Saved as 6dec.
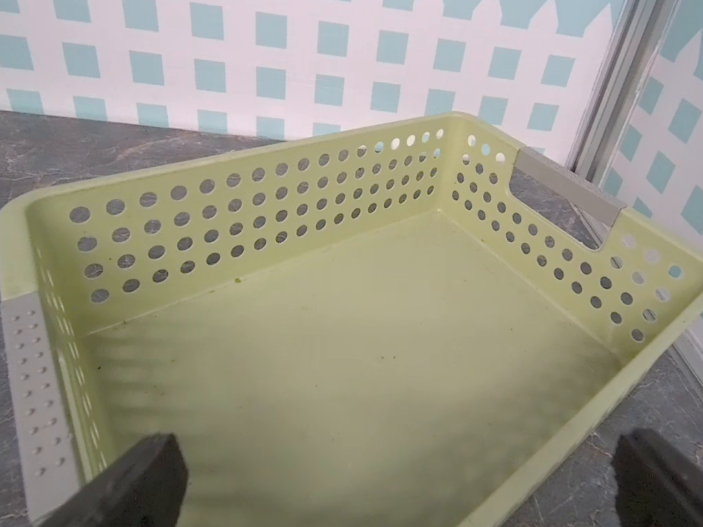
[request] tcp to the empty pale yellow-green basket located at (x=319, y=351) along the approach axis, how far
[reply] Approx. 5.5 inches.
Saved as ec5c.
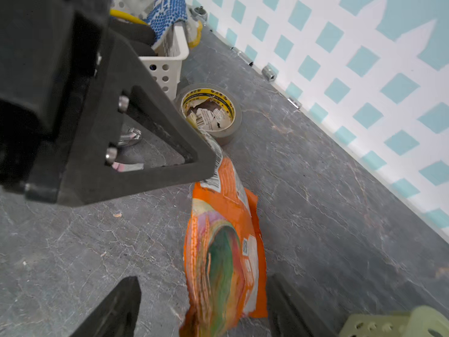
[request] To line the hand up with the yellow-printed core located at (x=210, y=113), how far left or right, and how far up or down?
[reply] Right by 0.3 inches / up by 1.3 inches.
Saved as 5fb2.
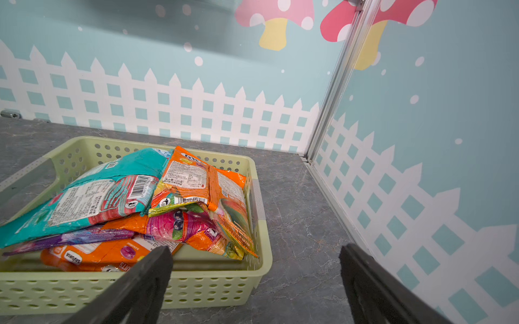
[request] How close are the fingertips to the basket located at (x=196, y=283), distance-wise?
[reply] Approx. 4.8 inches.
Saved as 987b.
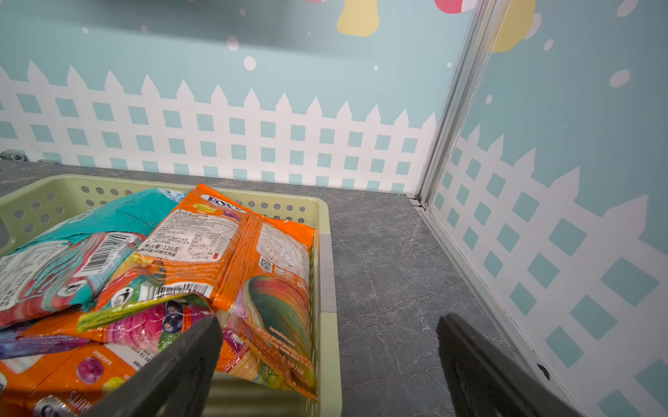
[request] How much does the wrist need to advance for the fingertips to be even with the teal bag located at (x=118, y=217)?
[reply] Approx. 3.8 inches.
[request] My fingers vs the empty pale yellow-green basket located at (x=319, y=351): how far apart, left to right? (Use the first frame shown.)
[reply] Left by 1.8 inches.
